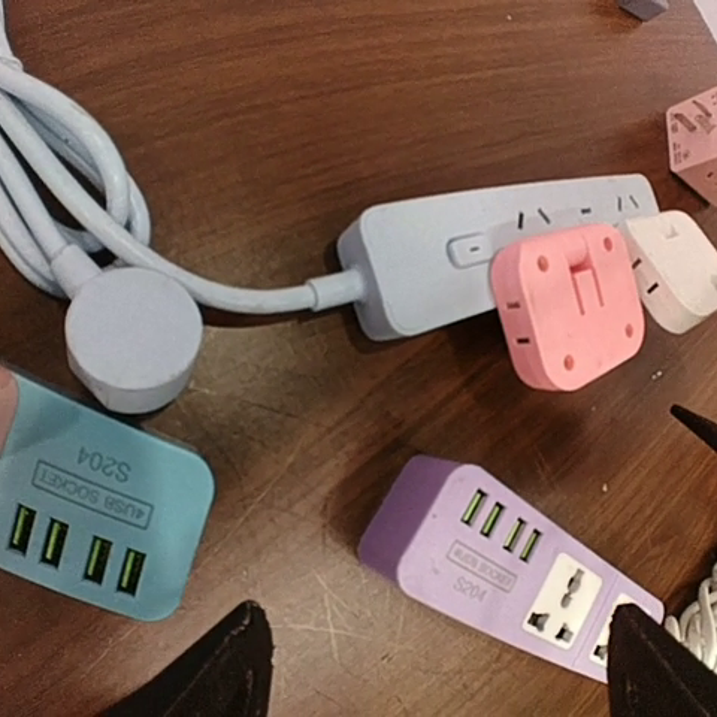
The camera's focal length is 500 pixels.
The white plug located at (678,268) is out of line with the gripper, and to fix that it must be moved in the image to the left.
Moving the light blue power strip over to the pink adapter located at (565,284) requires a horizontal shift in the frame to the right.
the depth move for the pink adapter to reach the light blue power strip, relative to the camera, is closer
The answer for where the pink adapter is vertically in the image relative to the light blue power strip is up.
